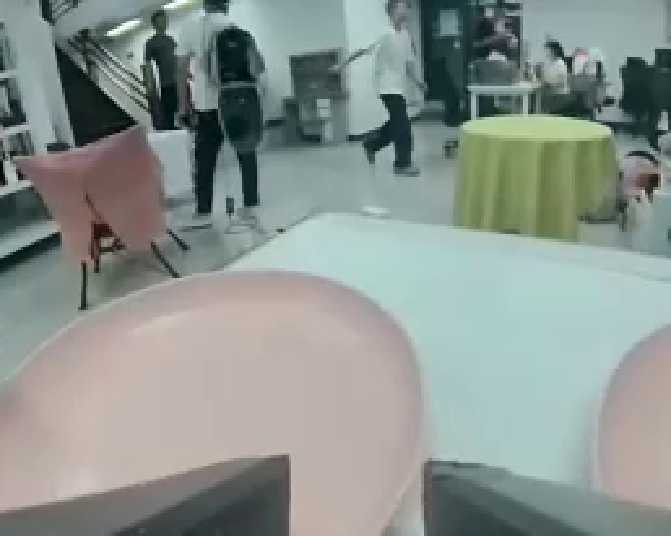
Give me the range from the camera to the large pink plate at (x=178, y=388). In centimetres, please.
The large pink plate at (x=178, y=388) lies at roughly 25.2 cm from the camera.
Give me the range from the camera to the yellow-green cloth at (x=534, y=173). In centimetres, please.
The yellow-green cloth at (x=534, y=173) lies at roughly 124.2 cm from the camera.
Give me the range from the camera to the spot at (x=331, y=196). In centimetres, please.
The spot at (x=331, y=196) lies at roughly 324.0 cm from the camera.
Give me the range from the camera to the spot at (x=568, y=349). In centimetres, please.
The spot at (x=568, y=349) lies at roughly 22.7 cm from the camera.
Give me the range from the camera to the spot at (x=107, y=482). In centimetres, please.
The spot at (x=107, y=482) lies at roughly 19.5 cm from the camera.
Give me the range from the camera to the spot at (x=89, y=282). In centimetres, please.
The spot at (x=89, y=282) lies at roughly 227.9 cm from the camera.
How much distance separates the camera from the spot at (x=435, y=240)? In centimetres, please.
Seen from the camera, the spot at (x=435, y=240) lies at a depth of 39.5 cm.
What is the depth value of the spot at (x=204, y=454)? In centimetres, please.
In this image, the depth of the spot at (x=204, y=454) is roughly 20.9 cm.
